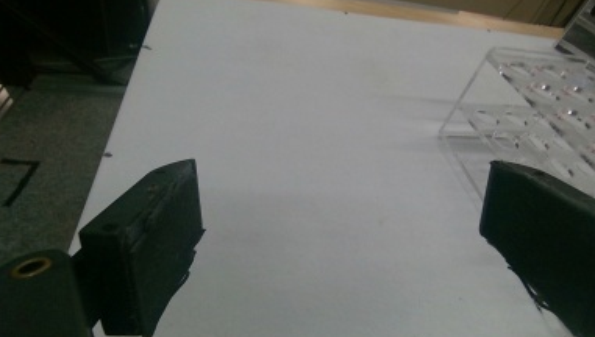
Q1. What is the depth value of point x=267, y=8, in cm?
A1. 36.8 cm

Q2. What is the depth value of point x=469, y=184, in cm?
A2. 22.7 cm

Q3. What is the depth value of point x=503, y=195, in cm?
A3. 9.4 cm

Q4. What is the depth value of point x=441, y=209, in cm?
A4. 20.7 cm

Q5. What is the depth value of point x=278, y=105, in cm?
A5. 25.3 cm

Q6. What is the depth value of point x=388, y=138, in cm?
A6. 24.8 cm

